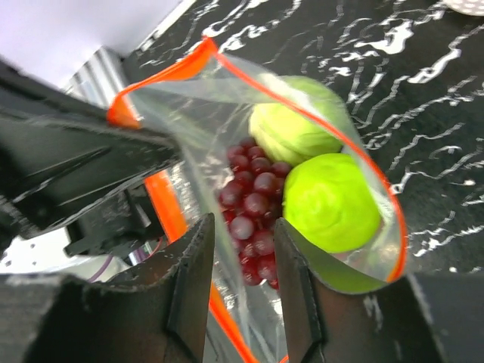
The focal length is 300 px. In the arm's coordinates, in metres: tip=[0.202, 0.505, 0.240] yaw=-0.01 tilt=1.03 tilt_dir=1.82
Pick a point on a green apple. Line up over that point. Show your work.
Green apple: at (329, 200)
Going straight down, the gripper lands at: (317, 218)
Gap right in the image ≈ 0.034 m
Gap up in the image ≈ 0.014 m
Image right, in the arm's axes = (cos(yaw), sin(yaw)) = (cos(-0.01), sin(-0.01)) = (1.000, -0.010)
Image up, in the arm's axes = (-sin(yaw), cos(yaw)) = (0.010, 1.000)
Move = gap right × image right + gap up × image up = 0.034 × (1.000, -0.010) + 0.014 × (0.010, 1.000) = (0.034, 0.014) m
New position = tip + move = (0.202, 0.505) + (0.034, 0.014) = (0.236, 0.519) m
Distance to move = √(0.034² + 0.014²) = 0.037 m
Lined up already (within 0.02 m)? 0.037 ≥ 0.02, so no
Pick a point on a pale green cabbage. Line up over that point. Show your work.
Pale green cabbage: at (291, 125)
Going straight down, the gripper lands at: (317, 218)
Gap right in the image ≈ -0.006 m
Gap up in the image ≈ 0.089 m
Image right, in the arm's axes = (cos(yaw), sin(yaw)) = (cos(-0.01), sin(-0.01)) = (1.000, -0.010)
Image up, in the arm's axes = (-sin(yaw), cos(yaw)) = (0.010, 1.000)
Move = gap right × image right + gap up × image up = -0.006 × (1.000, -0.010) + 0.089 × (0.010, 1.000) = (-0.005, 0.089) m
New position = tip + move = (0.202, 0.505) + (-0.005, 0.089) = (0.197, 0.594) m
Distance to move = √((-0.005)² + 0.089²) = 0.089 m
Lined up already (within 0.02 m)? 0.089 ≥ 0.02, so no
